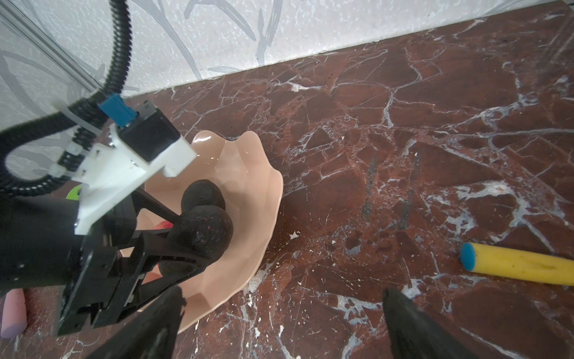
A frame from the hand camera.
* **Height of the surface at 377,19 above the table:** 1.8 cm.
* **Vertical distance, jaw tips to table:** 16.0 cm.
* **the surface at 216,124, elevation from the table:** 0.0 cm.
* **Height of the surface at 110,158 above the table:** 19.0 cm.
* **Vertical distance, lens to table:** 26.2 cm.
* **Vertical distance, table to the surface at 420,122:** 0.0 cm.
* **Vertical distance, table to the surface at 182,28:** 10.5 cm.
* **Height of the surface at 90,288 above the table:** 15.9 cm.
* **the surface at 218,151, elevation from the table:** 4.5 cm.
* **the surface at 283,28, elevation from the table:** 4.8 cm.
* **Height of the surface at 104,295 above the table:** 14.9 cm.
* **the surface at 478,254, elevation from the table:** 2.6 cm.
